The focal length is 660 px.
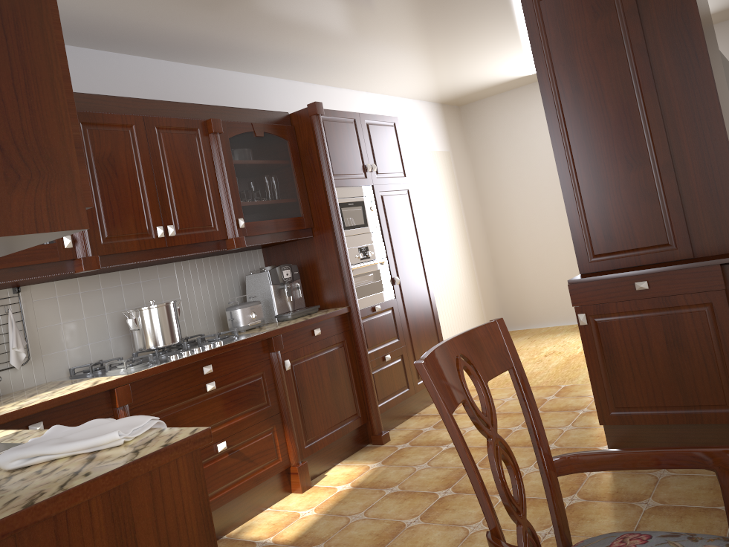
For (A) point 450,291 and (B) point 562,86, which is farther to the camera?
(A) point 450,291

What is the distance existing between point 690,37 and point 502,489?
247cm

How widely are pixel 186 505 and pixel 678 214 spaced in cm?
241

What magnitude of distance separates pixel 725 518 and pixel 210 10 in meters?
3.05

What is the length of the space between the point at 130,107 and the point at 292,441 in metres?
1.80

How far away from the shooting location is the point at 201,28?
340cm

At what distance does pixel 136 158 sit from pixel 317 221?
4.07 feet

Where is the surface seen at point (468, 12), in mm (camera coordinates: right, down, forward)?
(649, -1626, 3976)

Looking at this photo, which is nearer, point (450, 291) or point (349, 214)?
point (349, 214)

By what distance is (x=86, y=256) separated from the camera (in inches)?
106

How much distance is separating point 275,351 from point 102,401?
36.9 inches

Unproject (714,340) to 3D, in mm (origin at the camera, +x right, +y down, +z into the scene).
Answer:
(1431, 272, 2723)

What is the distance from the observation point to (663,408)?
288 cm

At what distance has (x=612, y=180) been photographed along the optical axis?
9.84 feet

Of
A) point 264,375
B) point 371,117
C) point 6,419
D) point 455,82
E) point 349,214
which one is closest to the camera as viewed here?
point 6,419

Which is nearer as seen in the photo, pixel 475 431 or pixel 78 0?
pixel 78 0

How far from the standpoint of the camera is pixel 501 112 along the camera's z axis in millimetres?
6727

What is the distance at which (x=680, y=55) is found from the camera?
2781 millimetres

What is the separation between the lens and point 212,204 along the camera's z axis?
3.32 metres

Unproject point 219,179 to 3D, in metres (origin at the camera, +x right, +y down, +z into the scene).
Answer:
(-0.75, -0.49, 3.37)

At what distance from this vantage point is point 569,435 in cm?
338

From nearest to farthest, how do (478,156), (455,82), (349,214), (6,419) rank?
(6,419) → (349,214) → (455,82) → (478,156)

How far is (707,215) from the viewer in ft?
9.27
